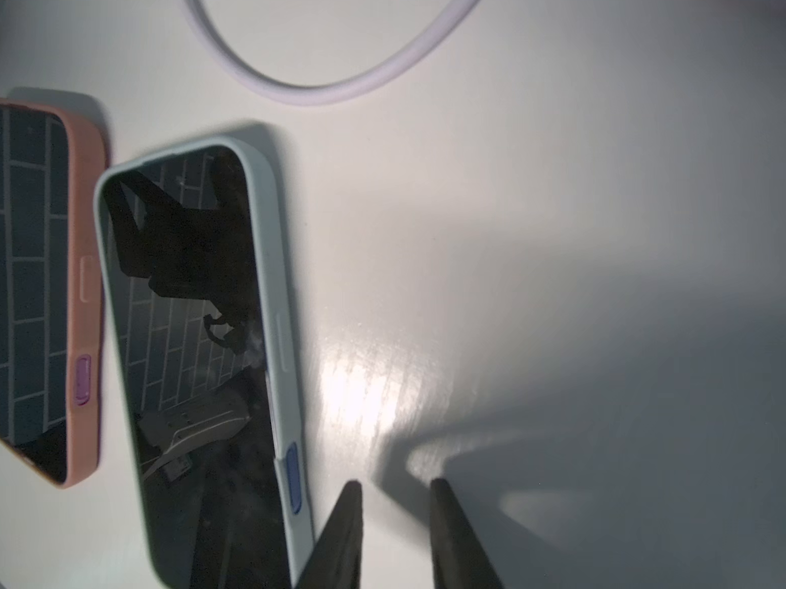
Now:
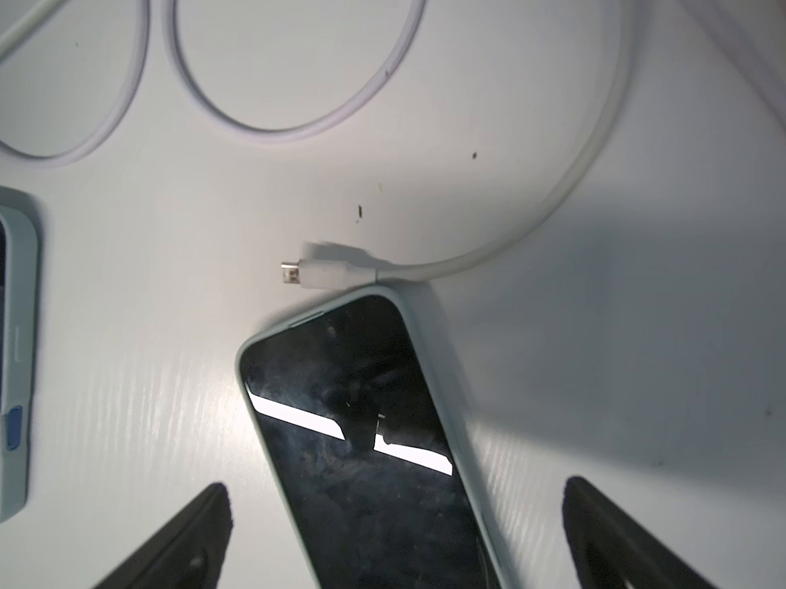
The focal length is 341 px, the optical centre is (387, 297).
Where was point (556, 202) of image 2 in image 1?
out of view
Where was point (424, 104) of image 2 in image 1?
out of view
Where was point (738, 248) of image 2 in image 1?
out of view
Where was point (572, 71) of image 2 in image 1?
out of view
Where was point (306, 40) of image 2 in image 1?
out of view
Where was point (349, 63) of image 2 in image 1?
out of view
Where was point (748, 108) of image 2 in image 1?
out of view
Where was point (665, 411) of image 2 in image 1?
out of view
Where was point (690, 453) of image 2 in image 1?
out of view
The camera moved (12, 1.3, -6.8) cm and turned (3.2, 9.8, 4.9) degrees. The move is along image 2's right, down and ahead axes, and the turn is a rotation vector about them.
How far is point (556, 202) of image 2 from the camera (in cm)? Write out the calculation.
Match in image 1: out of view, so can't triangulate
Depth by eye: about 12.1 cm
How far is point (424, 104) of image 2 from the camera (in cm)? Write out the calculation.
Match in image 1: out of view, so can't triangulate
Depth by eye: about 12.7 cm
